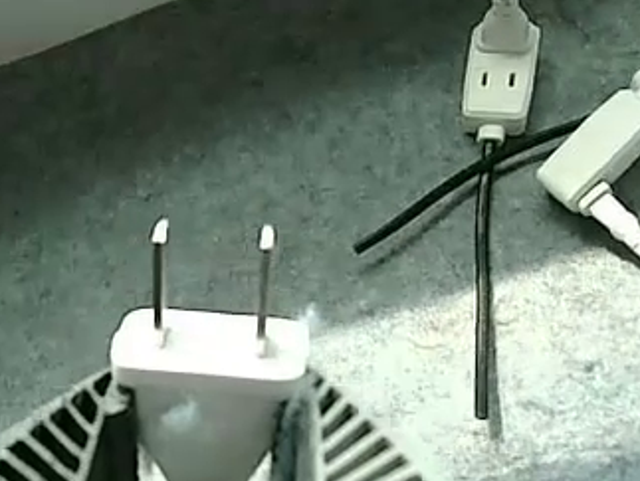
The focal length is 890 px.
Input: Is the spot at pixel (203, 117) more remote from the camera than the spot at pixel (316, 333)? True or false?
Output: True.
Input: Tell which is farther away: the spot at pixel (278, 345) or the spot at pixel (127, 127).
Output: spot at pixel (127, 127)
